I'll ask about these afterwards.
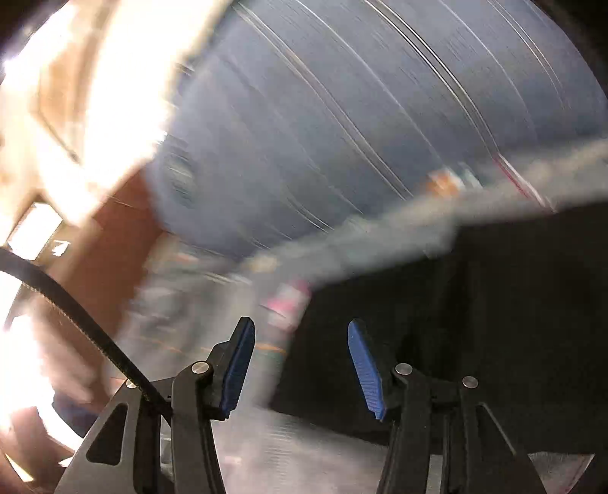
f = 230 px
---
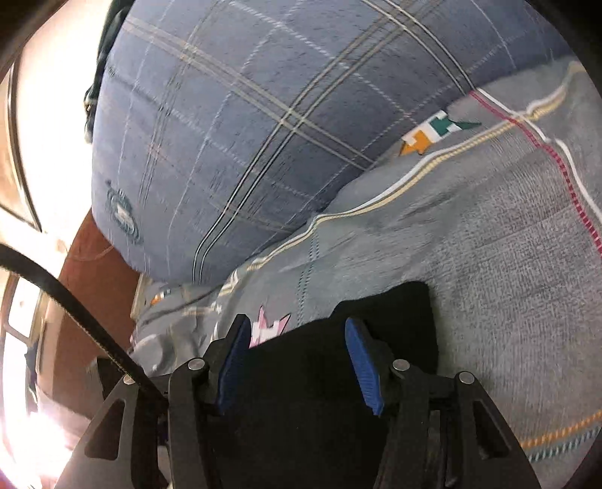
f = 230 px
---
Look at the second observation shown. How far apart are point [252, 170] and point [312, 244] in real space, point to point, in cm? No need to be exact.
I get 11 cm.
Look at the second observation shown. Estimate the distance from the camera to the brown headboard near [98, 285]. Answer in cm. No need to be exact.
Looks like 56 cm.
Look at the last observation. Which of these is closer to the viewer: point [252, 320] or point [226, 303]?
Point [252, 320] is the nearer one.
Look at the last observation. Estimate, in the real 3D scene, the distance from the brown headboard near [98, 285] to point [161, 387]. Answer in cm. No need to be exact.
Best guess: 78 cm.
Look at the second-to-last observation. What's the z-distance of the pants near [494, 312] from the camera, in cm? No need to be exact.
About 10 cm.
